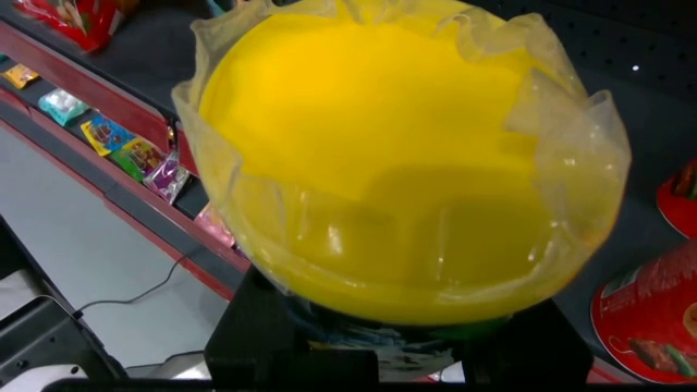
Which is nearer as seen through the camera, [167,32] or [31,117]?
[167,32]

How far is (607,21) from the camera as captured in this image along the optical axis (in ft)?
1.135

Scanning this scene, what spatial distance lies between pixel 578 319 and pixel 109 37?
54.6 cm

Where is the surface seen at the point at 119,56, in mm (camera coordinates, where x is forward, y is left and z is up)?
(411, 262, 163)

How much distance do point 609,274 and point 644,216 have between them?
2.63 inches

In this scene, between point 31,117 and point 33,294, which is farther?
point 31,117

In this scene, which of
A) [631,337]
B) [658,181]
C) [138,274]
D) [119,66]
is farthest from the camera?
[138,274]

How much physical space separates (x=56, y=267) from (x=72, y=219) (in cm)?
17.6

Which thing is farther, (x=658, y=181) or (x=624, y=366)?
(x=658, y=181)

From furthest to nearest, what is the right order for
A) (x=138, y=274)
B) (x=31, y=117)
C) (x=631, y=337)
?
(x=138, y=274) → (x=31, y=117) → (x=631, y=337)

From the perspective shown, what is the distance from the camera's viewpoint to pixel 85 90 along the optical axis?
1.332 ft

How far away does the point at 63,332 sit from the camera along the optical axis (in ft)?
1.356

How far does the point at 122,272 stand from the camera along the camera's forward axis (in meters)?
1.226

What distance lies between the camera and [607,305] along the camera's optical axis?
229 mm

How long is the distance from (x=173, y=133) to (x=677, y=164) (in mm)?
459

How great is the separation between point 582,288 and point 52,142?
1.733 meters

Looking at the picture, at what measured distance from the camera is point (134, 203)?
125.2 centimetres

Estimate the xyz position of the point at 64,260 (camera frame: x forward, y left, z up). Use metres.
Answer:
(1.260, 0.990, -0.217)

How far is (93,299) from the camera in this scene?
119.6cm

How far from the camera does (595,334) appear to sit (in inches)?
9.34

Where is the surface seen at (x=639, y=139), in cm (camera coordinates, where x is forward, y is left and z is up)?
(32.9, -26.5, 5.4)

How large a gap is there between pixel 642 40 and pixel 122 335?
140.2 cm

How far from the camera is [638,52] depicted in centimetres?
34.7
